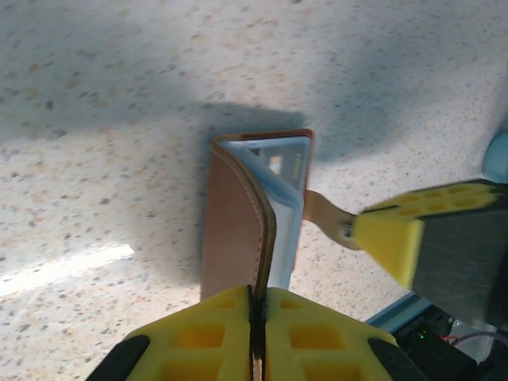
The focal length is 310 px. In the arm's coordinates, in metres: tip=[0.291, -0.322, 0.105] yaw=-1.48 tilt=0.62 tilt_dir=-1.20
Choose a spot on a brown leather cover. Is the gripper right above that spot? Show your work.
Brown leather cover: at (230, 270)
Where the gripper would land: (161, 209)
Offset right in the picture ~ 0.009 m
Offset up in the picture ~ -0.009 m
Picture right, in the arm's axes = (cos(yaw), sin(yaw)) = (cos(-1.48), sin(-1.48)) = (0.091, -0.996)
Picture up, in the arm's axes = (-sin(yaw), cos(yaw)) = (0.996, 0.091)
Move = offset right * picture right + offset up * picture up = 0.009 * (0.091, -0.996) + (-0.009) * (0.996, 0.091) = (-0.008, -0.010) m
New position = tip + move = (0.291, -0.322) + (-0.008, -0.010) = (0.283, -0.332) m
Distance to move = sqrt((-0.008)**2 + (-0.010)**2) = 0.013 m
Lined up (within 0.02 m)? 0.013 < 0.02, so yes
